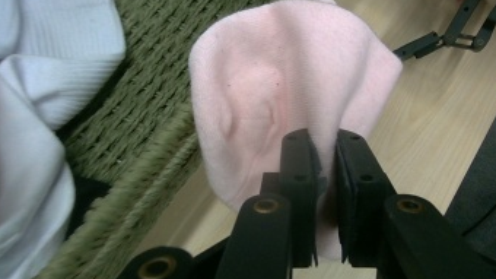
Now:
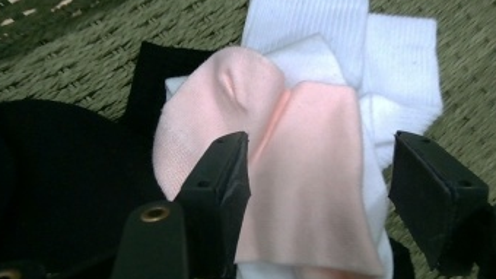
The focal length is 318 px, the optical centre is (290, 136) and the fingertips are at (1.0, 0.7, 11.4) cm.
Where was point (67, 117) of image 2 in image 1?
out of view
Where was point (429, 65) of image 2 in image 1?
[109, 19]
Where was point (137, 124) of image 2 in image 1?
out of view
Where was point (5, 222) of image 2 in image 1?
out of view
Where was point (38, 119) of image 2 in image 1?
out of view
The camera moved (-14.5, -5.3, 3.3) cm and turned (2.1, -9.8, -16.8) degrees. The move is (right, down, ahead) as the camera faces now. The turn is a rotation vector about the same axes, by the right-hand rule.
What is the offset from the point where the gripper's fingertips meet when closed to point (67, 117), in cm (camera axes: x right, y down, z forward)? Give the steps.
Same point in image 1: out of view, so can't triangulate
Depth by eye ≈ 14.7 cm
Right of the camera = (x - centre x) * depth / focal length = (67 - 290) * 14.7 / 318 = -10.3 cm
Down from the camera = (y - centre y) * depth / focal length = (117 - 136) * 14.7 / 318 = -0.9 cm
Offset = (right, down, depth) - fingertips = (-10.3, -0.9, 14.7) - (1.0, 0.7, 11.4) = (-11.3, -1.6, 3.3) cm
Between the fingers? no
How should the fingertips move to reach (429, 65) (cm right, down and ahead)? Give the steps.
Same point in image 1: (109, 19)
Lens distortion: small
With the camera's turn undone = (109, 19) rotated by (-2.1, 9.8, 16.8) degrees = (212, 3)
Disparity in x = 212 - 429 = -217 px
Pixels from centre = 212 - 290 = -78 px
Depth = (focal length * move right - pixels from centre * move ahead) / disparity = (318 * (-14.5) - (-78) * 3.3) / (-217) = (-4611 - (-257.4)) / (-217) = -4353.6 / (-217) = 20.1 cm
Right of the camera = (x - centre x) * depth / focal length = (429 - 290) * 20.1 / 318 = 8.8 cm
Down from the camera = (y - centre y) * depth / focal length = (65 - 136) * 20.1 / 318 = -4.5 cm
Offset = (right, down, depth) - fingertips = (8.8, -4.5, 20.1) - (1.0, 0.7, 11.4) = (7.8, -5.2, 8.7) cm
Between the fingers? no
